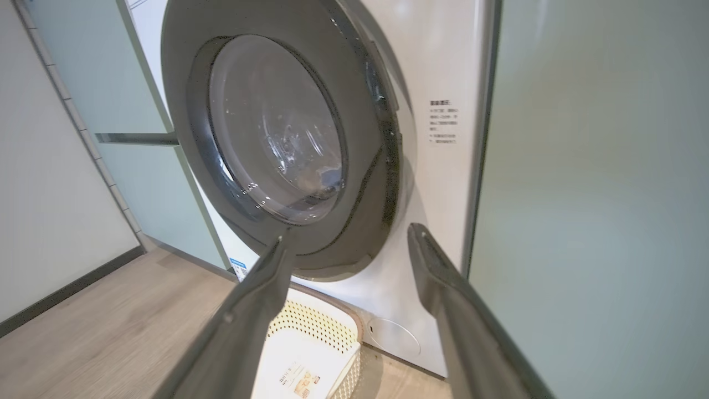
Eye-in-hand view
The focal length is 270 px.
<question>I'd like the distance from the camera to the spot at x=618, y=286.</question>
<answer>about 280 millimeters</answer>
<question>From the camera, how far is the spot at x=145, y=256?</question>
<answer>about 1097 millimeters</answer>
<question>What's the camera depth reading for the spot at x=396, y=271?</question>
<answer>about 429 millimeters</answer>
